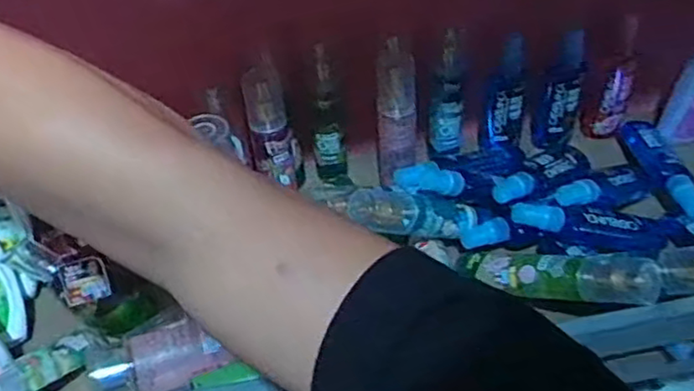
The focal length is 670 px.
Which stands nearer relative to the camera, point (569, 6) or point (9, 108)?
point (9, 108)

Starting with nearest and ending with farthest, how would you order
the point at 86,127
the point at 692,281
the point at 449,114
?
the point at 86,127 → the point at 692,281 → the point at 449,114

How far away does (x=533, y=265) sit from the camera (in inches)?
21.14

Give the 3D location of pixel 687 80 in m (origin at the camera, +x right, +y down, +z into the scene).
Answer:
(0.357, -0.121, 0.700)

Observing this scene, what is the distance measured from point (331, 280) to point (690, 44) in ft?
1.87

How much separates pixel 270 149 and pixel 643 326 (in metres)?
0.35

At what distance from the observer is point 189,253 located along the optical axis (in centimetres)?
25.9

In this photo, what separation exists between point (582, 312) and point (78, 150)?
0.43m

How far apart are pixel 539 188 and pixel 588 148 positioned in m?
0.18

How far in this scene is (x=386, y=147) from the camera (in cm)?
63.8

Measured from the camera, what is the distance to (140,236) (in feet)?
0.88

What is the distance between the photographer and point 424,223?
1.857 ft

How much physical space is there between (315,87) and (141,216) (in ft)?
1.32

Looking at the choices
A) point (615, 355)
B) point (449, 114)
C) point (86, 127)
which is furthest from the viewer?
point (449, 114)

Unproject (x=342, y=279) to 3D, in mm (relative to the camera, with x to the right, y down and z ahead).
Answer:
(-2, 32, 254)

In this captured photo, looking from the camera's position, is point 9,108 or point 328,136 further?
point 328,136

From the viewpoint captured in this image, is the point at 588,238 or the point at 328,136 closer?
the point at 588,238

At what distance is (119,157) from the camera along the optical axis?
9.93 inches

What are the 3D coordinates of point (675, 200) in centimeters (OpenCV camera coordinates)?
(31.8, 0.5, 64.6)

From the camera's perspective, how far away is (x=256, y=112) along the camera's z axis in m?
0.60

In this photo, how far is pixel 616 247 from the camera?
593 millimetres

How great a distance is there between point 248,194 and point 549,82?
496 mm

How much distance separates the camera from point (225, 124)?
0.57 m
